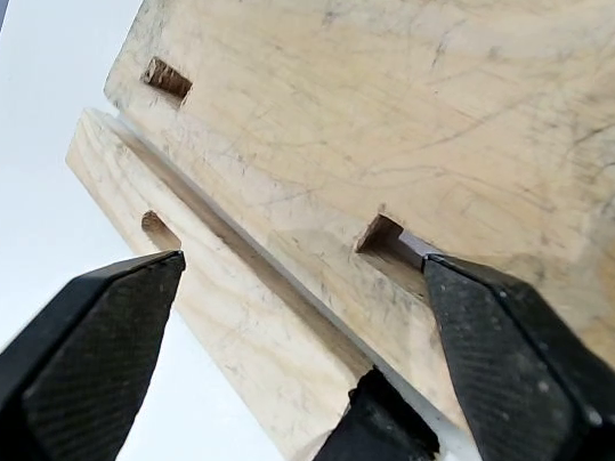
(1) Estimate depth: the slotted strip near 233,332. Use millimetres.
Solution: Approx. 133 mm
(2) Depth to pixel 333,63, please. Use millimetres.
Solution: Approx. 116 mm
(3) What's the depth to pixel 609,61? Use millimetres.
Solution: Approx. 86 mm
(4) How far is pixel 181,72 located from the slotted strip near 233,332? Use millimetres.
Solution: Approx. 114 mm
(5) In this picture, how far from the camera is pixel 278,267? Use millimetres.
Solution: Approx. 140 mm
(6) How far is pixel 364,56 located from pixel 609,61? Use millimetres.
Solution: Approx. 63 mm
